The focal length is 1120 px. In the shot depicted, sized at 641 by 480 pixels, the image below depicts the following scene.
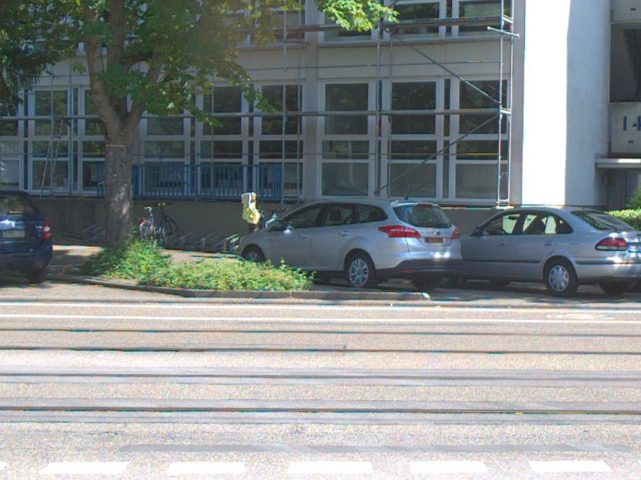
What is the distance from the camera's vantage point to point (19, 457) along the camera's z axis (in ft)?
23.1

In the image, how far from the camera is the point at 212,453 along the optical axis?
6.98 metres

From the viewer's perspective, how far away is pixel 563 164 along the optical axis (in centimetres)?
2886

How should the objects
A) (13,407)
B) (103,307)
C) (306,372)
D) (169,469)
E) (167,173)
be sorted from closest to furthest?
(169,469) → (13,407) → (306,372) → (103,307) → (167,173)

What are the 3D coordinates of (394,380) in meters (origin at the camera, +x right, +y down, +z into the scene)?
(0.61, 1.11, 9.31)

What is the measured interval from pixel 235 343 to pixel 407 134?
22209 mm

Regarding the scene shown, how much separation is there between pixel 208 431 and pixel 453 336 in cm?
513

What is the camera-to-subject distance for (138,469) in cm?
660

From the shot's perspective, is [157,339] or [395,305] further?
[395,305]

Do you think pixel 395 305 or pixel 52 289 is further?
pixel 52 289

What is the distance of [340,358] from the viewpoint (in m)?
10.5

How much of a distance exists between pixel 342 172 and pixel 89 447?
21.5 meters

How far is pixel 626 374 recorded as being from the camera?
31.6 ft

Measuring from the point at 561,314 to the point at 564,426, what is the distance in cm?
742

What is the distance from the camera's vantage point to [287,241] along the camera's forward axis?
1944 cm

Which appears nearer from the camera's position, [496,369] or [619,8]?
[496,369]

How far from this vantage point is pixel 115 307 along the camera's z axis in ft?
52.0

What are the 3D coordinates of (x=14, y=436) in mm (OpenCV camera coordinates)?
(-1956, 1208, 7475)

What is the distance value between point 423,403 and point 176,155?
82.2 ft

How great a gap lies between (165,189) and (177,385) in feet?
73.5

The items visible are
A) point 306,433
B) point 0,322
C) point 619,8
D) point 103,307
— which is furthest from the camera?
point 619,8

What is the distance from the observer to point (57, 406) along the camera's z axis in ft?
27.0

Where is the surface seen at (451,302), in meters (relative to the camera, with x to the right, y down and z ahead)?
(1.94, 0.89, 16.48)
